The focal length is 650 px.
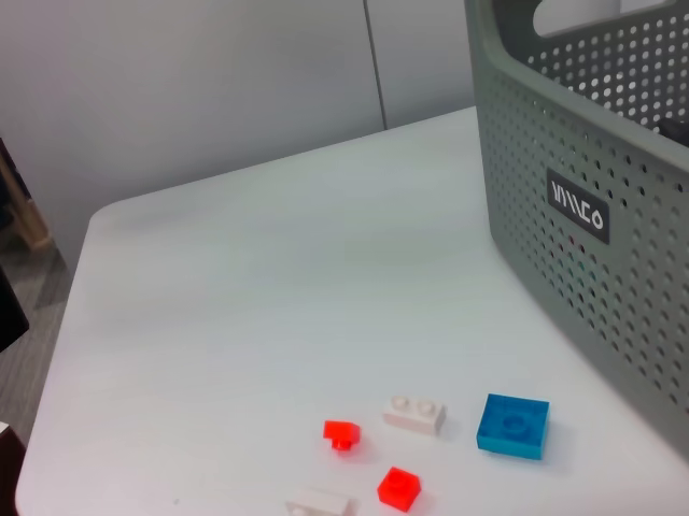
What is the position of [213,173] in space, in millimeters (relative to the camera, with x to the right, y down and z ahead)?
(-150, -96, 714)

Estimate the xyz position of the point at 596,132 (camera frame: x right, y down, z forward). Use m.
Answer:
(0.104, -0.055, 0.279)

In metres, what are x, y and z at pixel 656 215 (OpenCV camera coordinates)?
(0.120, -0.018, 0.259)

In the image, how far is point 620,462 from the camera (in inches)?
12.39

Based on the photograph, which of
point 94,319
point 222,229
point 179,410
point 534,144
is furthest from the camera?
point 222,229

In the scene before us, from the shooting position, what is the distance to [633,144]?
0.808 ft

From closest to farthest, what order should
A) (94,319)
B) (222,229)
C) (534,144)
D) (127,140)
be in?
(534,144) < (94,319) < (222,229) < (127,140)

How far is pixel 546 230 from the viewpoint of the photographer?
36.0 centimetres

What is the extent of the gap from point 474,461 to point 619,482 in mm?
68

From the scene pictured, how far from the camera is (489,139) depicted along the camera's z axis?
41.2 cm

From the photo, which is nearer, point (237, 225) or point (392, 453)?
point (392, 453)

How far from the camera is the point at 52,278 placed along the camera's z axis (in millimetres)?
2024

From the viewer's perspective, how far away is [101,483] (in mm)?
369

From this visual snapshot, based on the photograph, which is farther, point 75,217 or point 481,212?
point 75,217

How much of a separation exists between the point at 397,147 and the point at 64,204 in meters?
0.360

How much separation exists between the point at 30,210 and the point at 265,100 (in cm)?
174.8

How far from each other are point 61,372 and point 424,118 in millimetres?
456

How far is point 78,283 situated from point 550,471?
0.418 metres

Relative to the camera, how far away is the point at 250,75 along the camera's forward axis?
0.666 metres

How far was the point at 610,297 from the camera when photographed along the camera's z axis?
313 millimetres

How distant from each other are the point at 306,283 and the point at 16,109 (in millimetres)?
367

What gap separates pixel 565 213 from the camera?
1.081 feet

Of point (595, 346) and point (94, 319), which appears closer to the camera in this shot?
point (595, 346)
